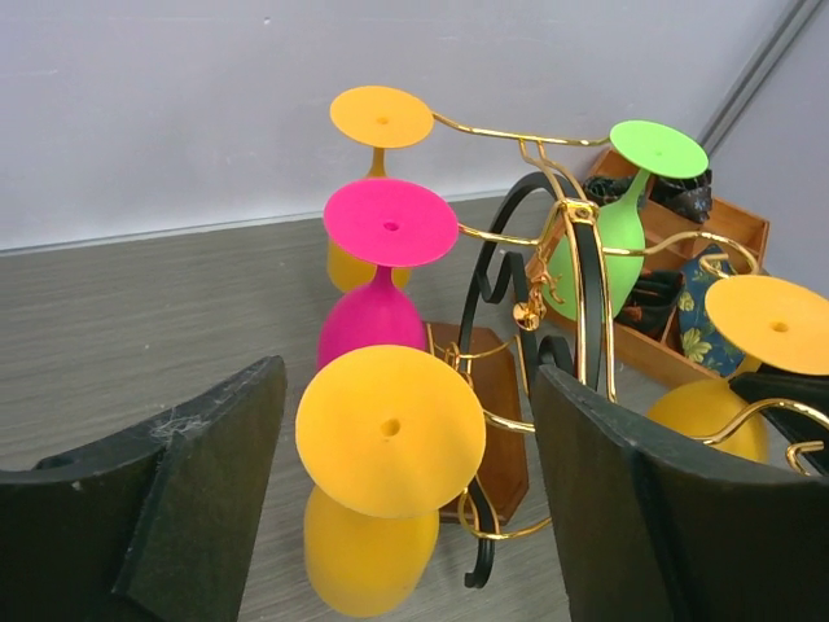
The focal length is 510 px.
With respect to the gripper, is the pink goblet located on the left or on the right? Left
How far should I advance the hand so its fingertips are level with the pink goblet? Approximately 5.4 inches
